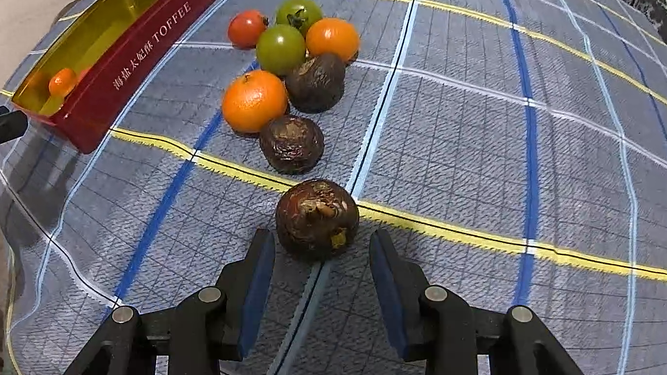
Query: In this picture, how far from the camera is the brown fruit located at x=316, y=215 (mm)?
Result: 117 millimeters
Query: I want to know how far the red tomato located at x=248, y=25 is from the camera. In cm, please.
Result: 21.6 centimeters
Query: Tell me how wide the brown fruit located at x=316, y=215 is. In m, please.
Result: 0.036 meters
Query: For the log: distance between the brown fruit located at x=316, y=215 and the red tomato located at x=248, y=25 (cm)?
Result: 17.2 centimeters
